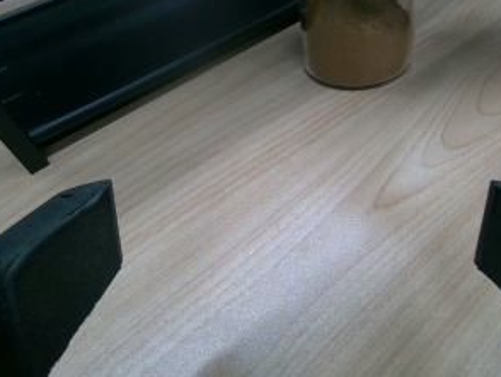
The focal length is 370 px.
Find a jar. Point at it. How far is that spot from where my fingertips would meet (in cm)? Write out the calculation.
Where the fingertips would meet: at (289, 197), depth ≈ 11.4 cm
Jar: at (358, 36), depth ≈ 23.4 cm
Ahead = object depth − fingertip depth = 23.4 − 11.4 = 12.0 cm
Right of the fingertips ≈ 5.4 cm
Down from the fingertips ≈ -9.4 cm
Distance = √(ahead² + right² + down²) = √(12.0² + 5.4² + (-9.4)²) = 16.2 cm
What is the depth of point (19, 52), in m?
0.34
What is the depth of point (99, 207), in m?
0.08
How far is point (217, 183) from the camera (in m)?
0.22
